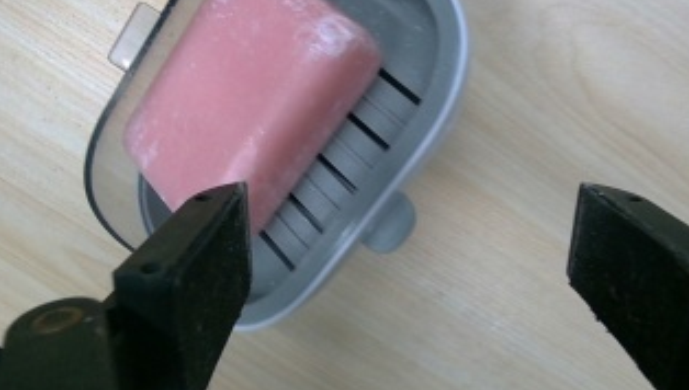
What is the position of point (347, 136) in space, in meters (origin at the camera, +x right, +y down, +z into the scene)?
(0.001, -0.021, 0.169)

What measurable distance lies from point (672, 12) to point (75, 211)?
25.4 centimetres

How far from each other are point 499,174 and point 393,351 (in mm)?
91

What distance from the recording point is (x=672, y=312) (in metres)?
0.068

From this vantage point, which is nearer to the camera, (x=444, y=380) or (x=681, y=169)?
(x=681, y=169)

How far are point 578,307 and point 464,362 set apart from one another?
0.054m

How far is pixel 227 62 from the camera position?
15.4 centimetres

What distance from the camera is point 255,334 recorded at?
0.219 metres

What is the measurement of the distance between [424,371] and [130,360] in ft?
0.549

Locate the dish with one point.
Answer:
[422, 119]

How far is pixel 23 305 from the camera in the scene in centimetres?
23.1

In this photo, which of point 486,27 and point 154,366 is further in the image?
point 486,27

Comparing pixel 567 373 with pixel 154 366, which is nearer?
pixel 154 366

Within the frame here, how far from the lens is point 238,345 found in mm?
221

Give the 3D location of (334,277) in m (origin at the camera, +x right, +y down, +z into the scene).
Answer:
(-0.004, 0.035, 0.207)

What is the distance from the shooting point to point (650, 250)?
7.3cm

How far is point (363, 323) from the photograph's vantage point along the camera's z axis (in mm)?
211

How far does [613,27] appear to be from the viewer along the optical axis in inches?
6.66
